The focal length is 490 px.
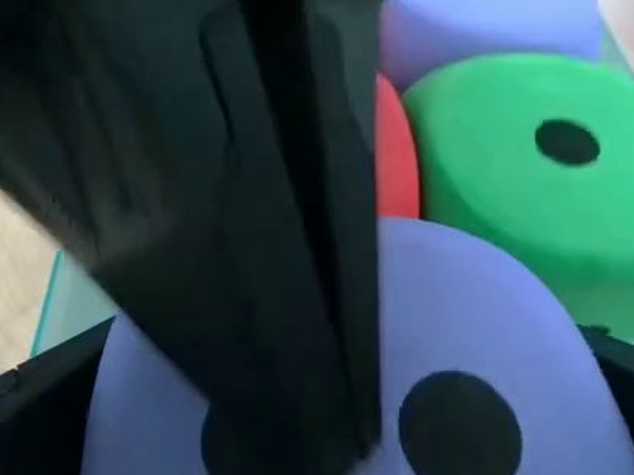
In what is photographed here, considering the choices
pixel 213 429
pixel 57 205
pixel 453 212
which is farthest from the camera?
pixel 453 212

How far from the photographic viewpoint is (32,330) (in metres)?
0.166

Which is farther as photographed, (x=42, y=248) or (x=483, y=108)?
(x=42, y=248)

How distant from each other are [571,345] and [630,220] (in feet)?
0.208

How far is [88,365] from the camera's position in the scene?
0.076m

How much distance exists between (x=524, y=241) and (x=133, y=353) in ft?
0.291

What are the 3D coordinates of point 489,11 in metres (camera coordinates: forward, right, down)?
(0.148, 0.052, -0.068)

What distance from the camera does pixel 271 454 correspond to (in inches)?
2.23

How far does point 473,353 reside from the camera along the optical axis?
0.222 ft

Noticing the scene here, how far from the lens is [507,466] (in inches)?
2.44

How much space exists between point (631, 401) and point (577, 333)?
0.013m

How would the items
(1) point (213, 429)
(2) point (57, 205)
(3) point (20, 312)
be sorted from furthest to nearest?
(3) point (20, 312) → (1) point (213, 429) → (2) point (57, 205)

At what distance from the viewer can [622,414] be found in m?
0.076

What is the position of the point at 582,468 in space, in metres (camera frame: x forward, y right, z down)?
(0.064, 0.034, 0.030)

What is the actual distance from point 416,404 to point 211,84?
47mm

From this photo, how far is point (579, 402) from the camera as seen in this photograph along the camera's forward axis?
6.8 cm

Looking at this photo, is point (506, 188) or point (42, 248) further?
point (42, 248)

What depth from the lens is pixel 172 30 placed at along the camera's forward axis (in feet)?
0.120

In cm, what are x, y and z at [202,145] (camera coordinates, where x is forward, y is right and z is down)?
(3.9, -0.9, -0.8)

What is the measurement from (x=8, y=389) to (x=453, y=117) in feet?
0.372

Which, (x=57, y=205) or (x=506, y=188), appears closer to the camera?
(x=57, y=205)

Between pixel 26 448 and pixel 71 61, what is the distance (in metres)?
0.053

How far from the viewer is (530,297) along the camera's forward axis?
0.244 ft
